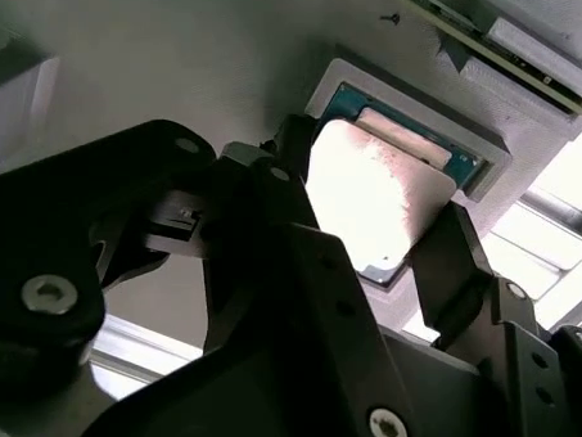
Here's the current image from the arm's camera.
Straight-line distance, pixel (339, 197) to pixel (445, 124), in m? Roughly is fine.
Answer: About 0.04 m, straight-line.
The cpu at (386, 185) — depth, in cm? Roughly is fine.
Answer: It's about 15 cm away.
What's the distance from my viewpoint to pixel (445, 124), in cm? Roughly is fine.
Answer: I'd estimate 13 cm.
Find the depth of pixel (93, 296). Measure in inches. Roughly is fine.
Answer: Approximately 3 in.
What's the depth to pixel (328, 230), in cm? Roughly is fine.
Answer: It's 15 cm away.
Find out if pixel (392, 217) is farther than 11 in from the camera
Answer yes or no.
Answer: No
